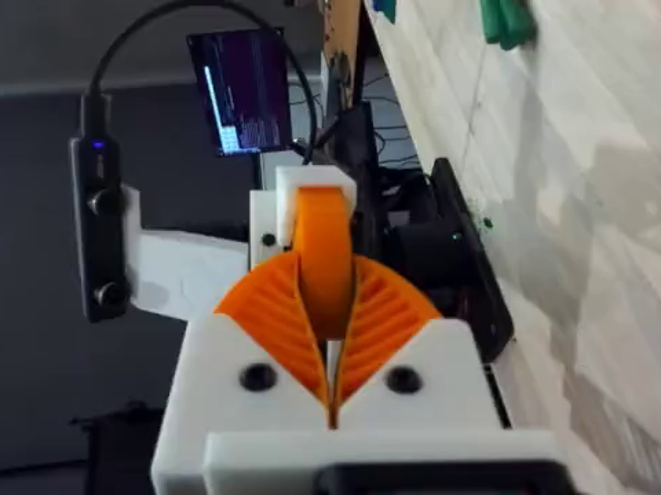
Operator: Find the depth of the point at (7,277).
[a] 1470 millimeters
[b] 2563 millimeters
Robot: [b]
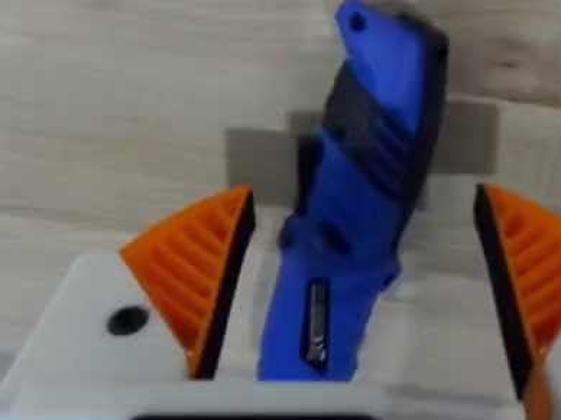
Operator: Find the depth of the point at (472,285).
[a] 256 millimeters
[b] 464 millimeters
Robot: [a]
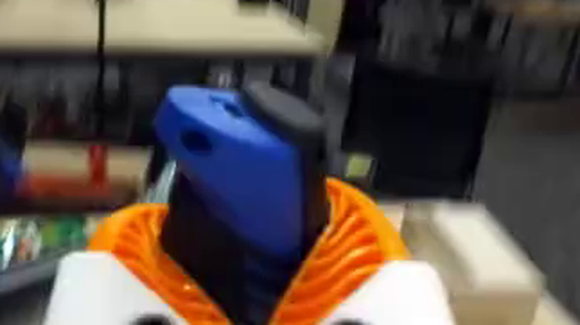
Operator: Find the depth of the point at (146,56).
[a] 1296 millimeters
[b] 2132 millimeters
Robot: [b]
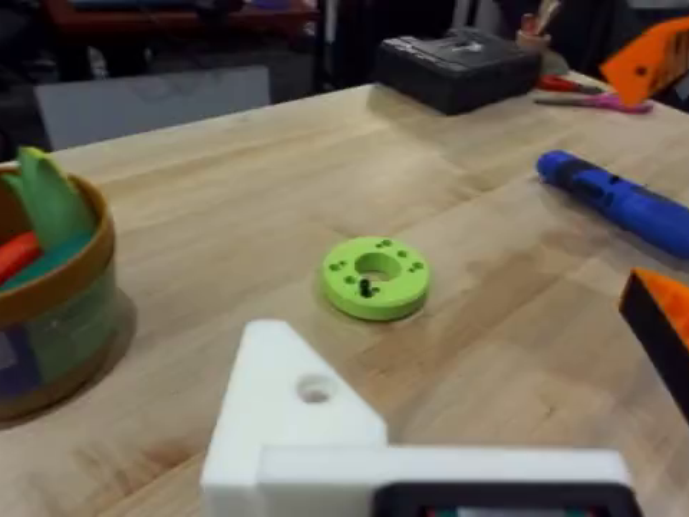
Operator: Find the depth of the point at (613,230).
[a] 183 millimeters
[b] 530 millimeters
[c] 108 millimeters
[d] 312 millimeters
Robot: [b]
